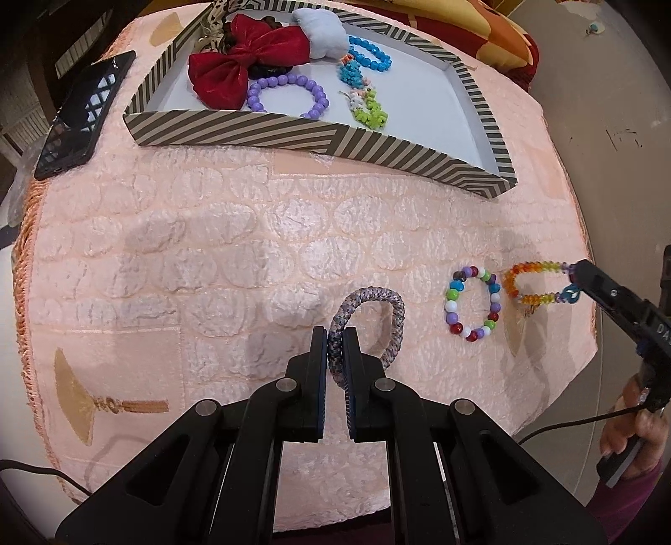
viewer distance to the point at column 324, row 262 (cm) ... 16.1
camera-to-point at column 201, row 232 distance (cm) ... 14.2
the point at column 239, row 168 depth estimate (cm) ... 15.5
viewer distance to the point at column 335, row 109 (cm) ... 18.6
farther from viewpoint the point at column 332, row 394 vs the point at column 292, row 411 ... point at column 332, row 394
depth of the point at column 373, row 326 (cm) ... 16.2
